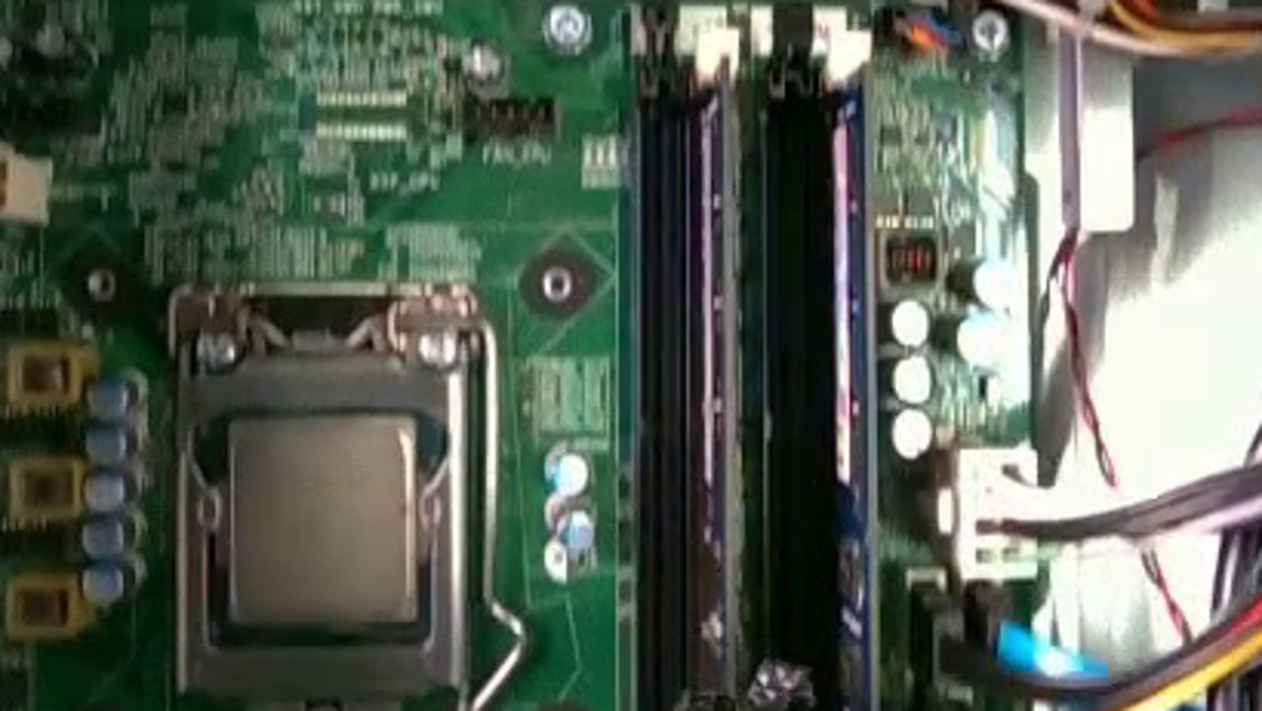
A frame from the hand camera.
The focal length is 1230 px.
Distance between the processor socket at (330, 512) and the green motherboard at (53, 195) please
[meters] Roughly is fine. approx 0.07 meters
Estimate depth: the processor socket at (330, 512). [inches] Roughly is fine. It's about 8 inches away.
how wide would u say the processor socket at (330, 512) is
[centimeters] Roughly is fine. Roughly 3 centimeters.
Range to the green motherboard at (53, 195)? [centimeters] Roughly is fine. The camera is 20 centimeters from the green motherboard at (53, 195).
